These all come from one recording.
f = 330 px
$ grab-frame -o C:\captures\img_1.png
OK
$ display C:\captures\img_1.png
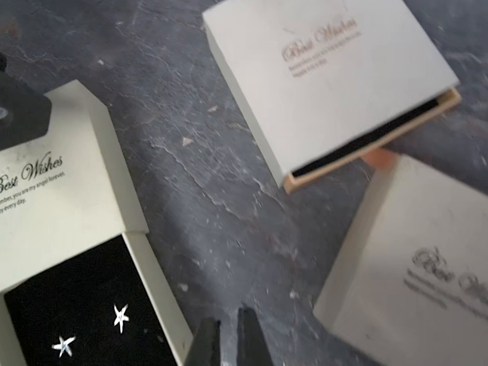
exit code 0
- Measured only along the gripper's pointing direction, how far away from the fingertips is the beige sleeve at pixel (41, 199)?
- about 7.1 cm
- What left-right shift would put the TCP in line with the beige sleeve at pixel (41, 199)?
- left: 8.9 cm
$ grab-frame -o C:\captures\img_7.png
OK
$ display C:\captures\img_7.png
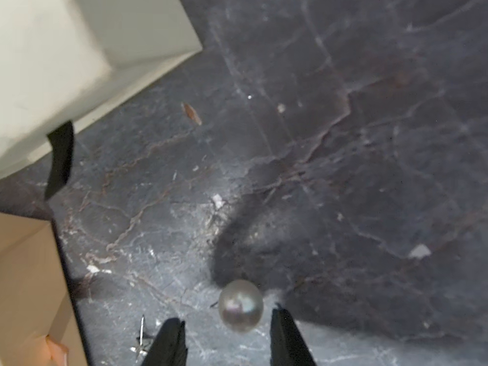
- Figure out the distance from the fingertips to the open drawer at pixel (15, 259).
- about 7.4 cm
